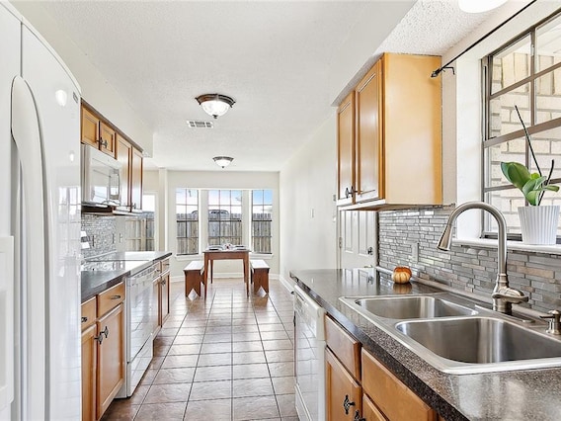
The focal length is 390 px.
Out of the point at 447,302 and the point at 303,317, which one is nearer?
the point at 447,302

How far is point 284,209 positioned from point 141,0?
19.8 ft

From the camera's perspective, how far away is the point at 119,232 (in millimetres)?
4763

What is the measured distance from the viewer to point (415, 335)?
1.35 m

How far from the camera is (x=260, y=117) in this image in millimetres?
4110

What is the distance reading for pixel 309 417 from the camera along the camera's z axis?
81.2 inches

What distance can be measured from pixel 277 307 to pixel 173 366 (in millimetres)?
2363

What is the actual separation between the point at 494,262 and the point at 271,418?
1.71 meters

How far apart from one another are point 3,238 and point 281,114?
3.45m

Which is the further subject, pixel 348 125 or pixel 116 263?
pixel 116 263

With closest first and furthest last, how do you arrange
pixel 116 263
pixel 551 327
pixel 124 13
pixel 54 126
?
pixel 54 126 < pixel 551 327 < pixel 124 13 < pixel 116 263

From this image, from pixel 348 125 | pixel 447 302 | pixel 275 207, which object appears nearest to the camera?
pixel 447 302

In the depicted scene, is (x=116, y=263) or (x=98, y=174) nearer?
(x=98, y=174)

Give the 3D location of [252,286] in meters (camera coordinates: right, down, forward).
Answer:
(-0.54, 1.45, 7.44)

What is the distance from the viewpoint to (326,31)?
2.24 m

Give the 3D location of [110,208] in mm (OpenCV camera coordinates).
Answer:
(-1424, -21, 3273)

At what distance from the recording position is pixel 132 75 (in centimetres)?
296

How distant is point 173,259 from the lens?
27.3 ft

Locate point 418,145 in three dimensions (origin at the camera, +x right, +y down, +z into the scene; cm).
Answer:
(71, -33, 196)

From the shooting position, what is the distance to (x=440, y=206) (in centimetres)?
199

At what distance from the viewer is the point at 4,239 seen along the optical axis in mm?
763

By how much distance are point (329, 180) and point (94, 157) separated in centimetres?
244

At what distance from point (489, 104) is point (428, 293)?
98 centimetres
